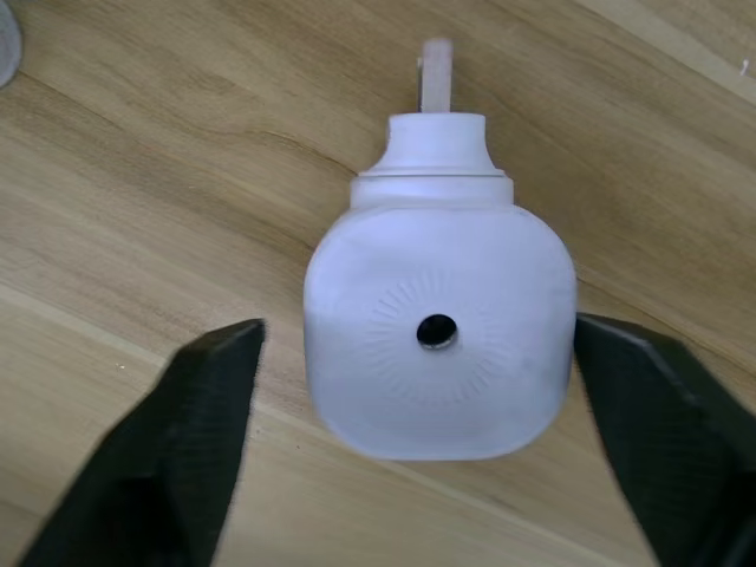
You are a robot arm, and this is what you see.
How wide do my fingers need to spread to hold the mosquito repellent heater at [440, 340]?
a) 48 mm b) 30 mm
a) 48 mm
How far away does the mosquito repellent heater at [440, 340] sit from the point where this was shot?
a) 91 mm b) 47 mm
a) 91 mm
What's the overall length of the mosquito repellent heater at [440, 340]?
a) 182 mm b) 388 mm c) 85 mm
c) 85 mm
